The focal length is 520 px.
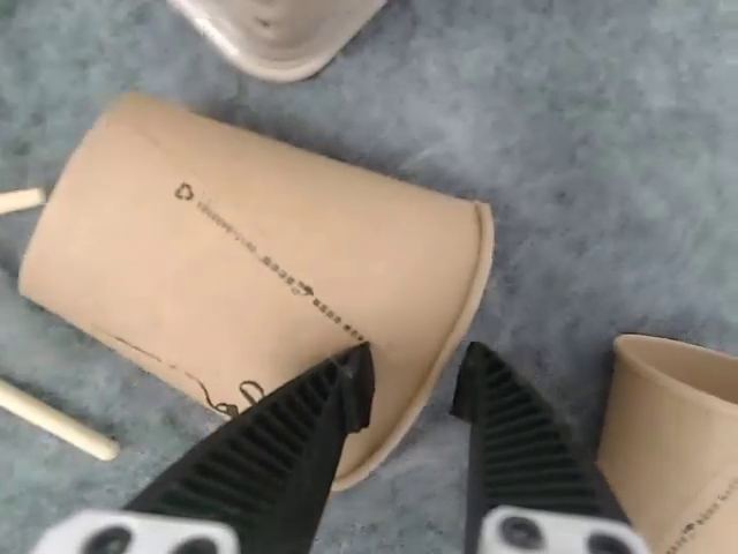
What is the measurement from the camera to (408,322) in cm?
13.0

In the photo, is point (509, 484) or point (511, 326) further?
point (511, 326)

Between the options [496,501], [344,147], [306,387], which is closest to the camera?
[496,501]

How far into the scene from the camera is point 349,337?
129 millimetres

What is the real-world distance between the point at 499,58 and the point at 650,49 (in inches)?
1.92

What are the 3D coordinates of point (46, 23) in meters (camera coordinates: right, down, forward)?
(-0.077, -0.060, 0.127)

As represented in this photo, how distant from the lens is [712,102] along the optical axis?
165 mm

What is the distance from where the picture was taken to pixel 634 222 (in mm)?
168

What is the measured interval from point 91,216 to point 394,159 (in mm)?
79

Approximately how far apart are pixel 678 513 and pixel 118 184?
16.4cm

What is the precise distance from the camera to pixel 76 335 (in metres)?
0.141

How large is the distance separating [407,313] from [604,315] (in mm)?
80

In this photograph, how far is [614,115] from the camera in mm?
160

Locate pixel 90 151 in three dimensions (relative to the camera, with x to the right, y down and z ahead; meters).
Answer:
(-0.061, -0.027, 0.117)

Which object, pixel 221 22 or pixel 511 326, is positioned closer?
pixel 221 22

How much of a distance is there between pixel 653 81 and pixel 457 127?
0.064m

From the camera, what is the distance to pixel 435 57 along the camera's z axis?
14.6 centimetres

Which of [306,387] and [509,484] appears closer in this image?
[509,484]

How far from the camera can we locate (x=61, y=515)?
0.487 feet

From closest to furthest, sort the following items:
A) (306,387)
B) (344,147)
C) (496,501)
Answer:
(496,501) → (306,387) → (344,147)

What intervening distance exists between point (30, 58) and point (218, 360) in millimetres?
87

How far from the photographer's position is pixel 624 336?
0.553 feet

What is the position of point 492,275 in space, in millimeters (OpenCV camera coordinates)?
(40, 1, 162)
